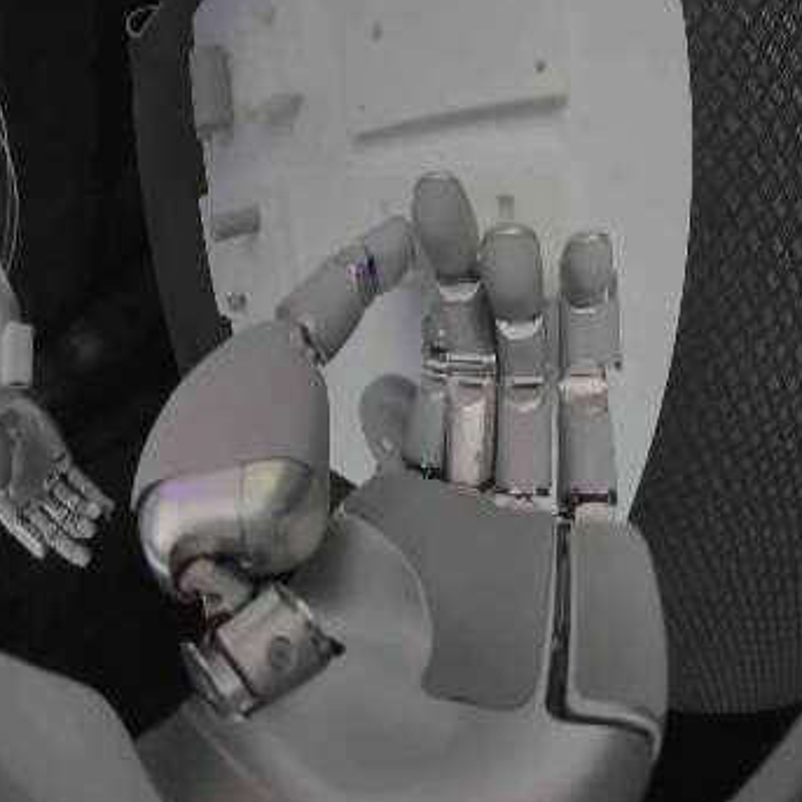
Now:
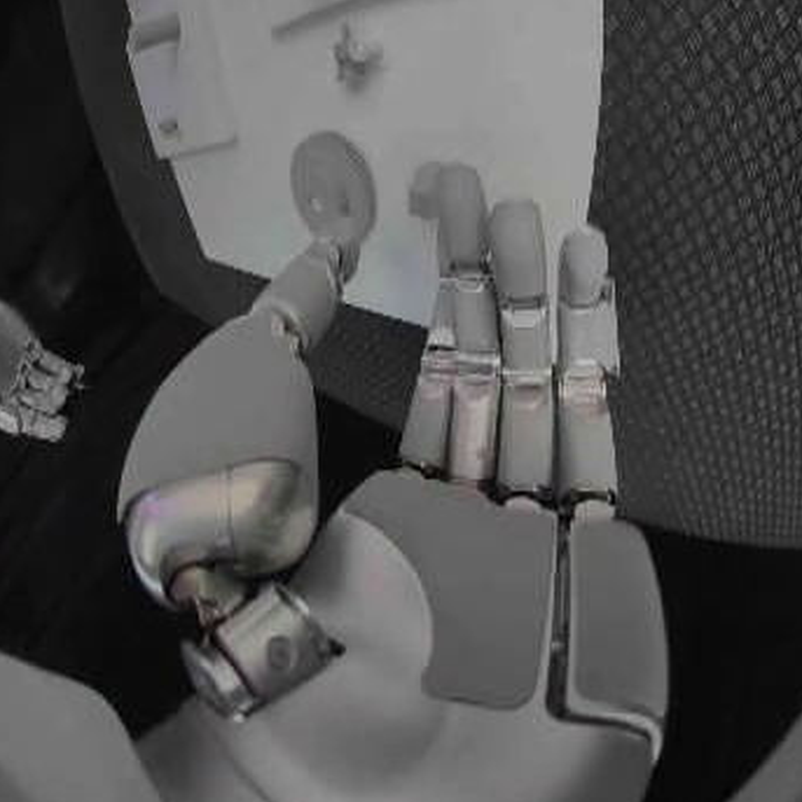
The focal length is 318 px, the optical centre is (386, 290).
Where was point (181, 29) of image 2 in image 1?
[261, 221]
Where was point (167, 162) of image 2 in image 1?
[228, 321]
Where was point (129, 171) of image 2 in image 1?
[183, 297]
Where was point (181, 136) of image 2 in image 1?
[248, 312]
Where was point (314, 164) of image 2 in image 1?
[388, 408]
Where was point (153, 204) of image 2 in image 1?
[203, 338]
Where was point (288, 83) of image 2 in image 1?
[368, 320]
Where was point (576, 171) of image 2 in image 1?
[626, 461]
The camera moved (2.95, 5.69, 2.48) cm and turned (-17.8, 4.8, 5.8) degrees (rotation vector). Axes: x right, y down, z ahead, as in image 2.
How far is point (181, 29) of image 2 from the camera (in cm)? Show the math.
Match in image 1: (261, 221)
Lens distortion: too large to triangulate
Depth ≈ 17.5 cm
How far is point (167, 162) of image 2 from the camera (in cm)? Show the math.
Match in image 1: (228, 321)
Lens distortion: too large to triangulate
Depth ≈ 30.4 cm
